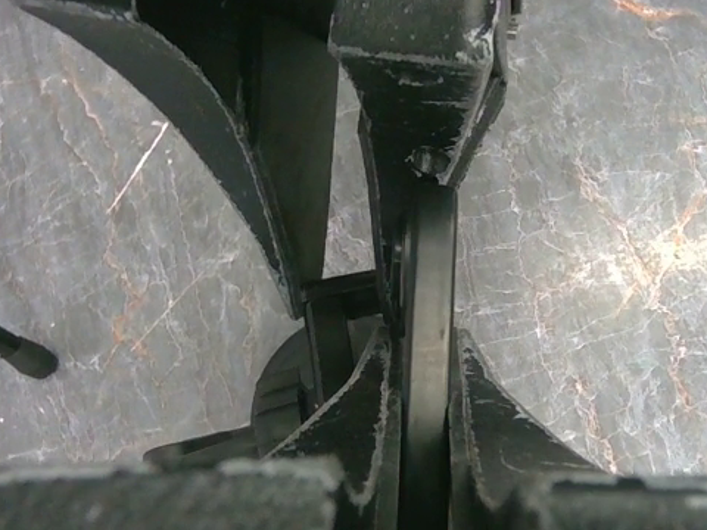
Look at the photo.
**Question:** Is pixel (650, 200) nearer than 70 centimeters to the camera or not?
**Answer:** Yes

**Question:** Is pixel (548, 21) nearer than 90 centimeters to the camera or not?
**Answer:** Yes

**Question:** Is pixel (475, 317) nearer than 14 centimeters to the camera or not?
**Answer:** No

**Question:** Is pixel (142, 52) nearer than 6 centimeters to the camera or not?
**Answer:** No

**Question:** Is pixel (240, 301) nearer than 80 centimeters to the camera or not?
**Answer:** Yes

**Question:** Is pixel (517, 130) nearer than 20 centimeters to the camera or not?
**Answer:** No

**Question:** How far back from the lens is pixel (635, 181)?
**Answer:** The depth is 32 centimeters.

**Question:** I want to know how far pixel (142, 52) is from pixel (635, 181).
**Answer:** It comes to 29 centimeters.

